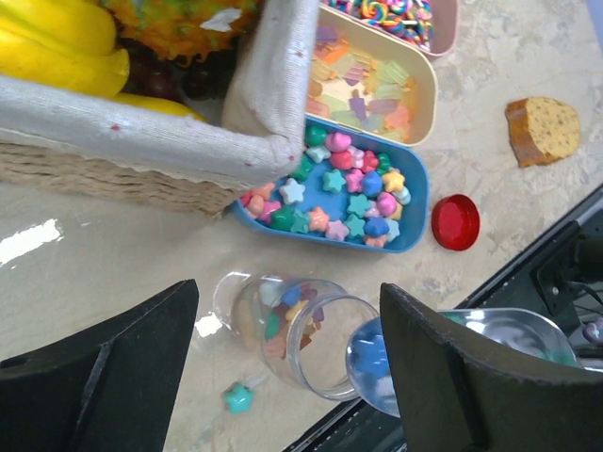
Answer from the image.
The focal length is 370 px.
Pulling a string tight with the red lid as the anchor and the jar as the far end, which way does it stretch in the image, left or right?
left
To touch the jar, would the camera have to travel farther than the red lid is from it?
no
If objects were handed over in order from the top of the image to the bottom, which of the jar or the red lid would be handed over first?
the red lid
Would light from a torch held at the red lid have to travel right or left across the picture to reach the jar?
left
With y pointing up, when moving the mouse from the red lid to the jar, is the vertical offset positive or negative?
negative
